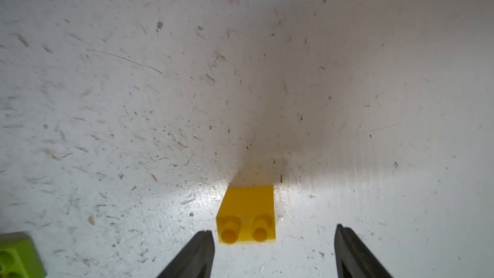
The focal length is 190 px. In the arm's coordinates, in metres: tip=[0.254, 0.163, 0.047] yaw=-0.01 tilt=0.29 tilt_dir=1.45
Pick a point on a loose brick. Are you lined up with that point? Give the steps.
Loose brick: pixel (246, 215)
Where the gripper would land: (271, 229)
Gap right in the image ~ -0.014 m
Gap up in the image ~ 0.005 m
Image right, in the arm's axes = (cos(yaw), sin(yaw)) = (cos(-0.01), sin(-0.01)) = (1.000, -0.010)
Image up, in the arm's axes = (-sin(yaw), cos(yaw)) = (0.010, 1.000)
Move = gap right * image right + gap up * image up = -0.014 * (1.000, -0.010) + 0.005 * (0.010, 1.000) = (-0.014, 0.005) m
Goal = tip + move = (0.254, 0.163) + (-0.014, 0.005) = (0.240, 0.168) m
Length of the move = sqrt((-0.014)**2 + 0.005**2) = 0.015 m
Lined up (within 0.02 m)? 0.015 < 0.02, so yes
